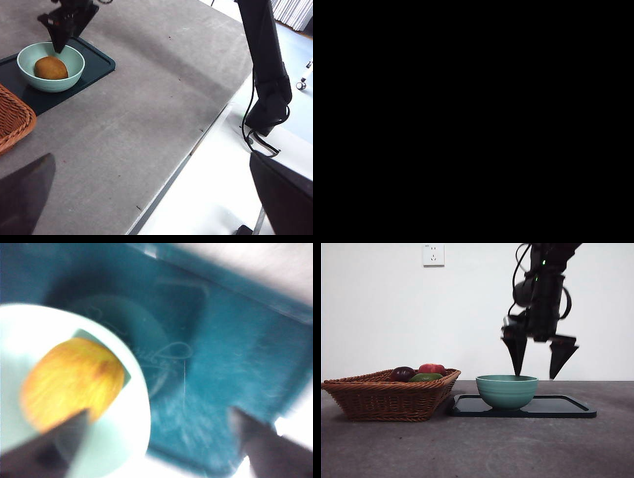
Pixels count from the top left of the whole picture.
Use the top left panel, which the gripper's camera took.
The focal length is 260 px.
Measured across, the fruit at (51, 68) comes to 5.7 cm.
